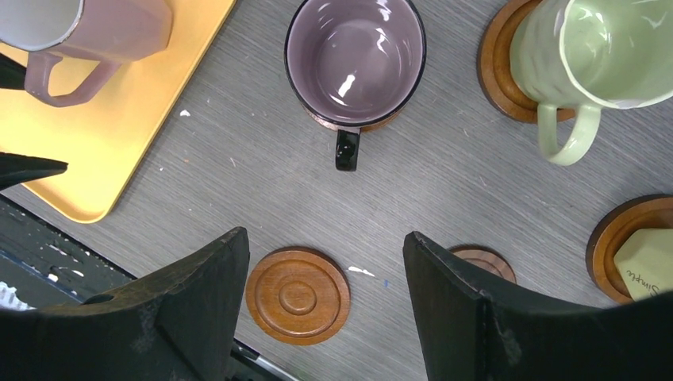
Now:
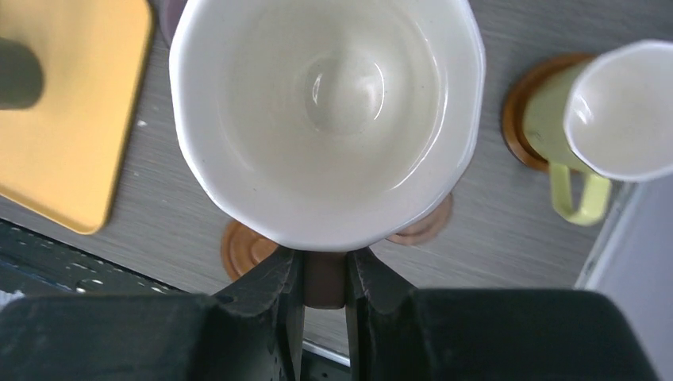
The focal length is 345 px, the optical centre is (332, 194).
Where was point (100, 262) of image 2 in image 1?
[86, 252]
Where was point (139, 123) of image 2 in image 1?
[181, 112]
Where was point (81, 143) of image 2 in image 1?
[95, 111]
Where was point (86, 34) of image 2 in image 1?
out of view
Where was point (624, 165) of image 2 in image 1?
out of view
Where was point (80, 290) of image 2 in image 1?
[52, 278]
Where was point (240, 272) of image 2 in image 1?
[262, 310]
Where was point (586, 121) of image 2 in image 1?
out of view
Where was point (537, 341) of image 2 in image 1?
on the gripper
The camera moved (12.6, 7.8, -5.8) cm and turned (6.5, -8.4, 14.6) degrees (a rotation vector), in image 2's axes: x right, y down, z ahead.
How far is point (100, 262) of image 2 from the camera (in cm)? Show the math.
Same point in image 1: (86, 252)
Lens distortion: small
Corrected for the turn = (86, 252) rotated by (-6.5, 8.4, -14.6) degrees = (174, 338)
Parallax in y = 338 - 262 = 76 px
Pixels from centre = 338 - 194 = 144 px
Depth = (focal length · move down - pixels from centre · move ahead) / parallax = (345 · 7.8 - 144 · (-5.8)) / 76 = (2691 - (-835.2)) / 76 = 3526.2 / 76 = 46.4 cm
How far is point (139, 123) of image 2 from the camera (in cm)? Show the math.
Same point in image 1: (181, 112)
Lens distortion: small
Corrected for the turn = (181, 112) rotated by (-6.5, 8.4, -14.6) degrees = (230, 187)
Parallax in x = 230 - 139 = 91 px
Pixels from centre = 230 - 332 = -102 px
Depth = (focal length · move right - pixels from centre · move ahead) / parallax = (345 · 12.6 - (-102) · (-5.8)) / 91 = (4347 - 591.6) / 91 = 3755.4 / 91 = 41.3 cm
